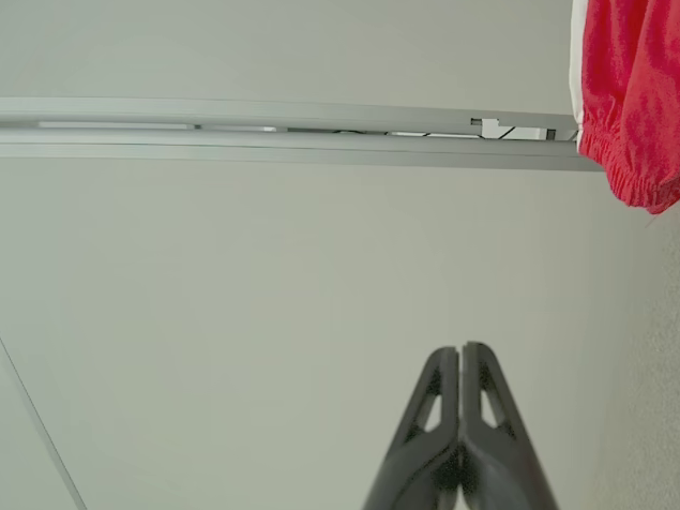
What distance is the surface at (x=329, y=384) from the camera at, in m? Approx. 0.79 m.
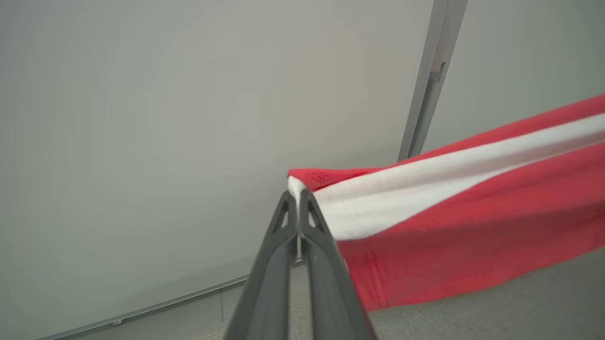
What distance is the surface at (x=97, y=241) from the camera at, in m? Approx. 0.32 m.
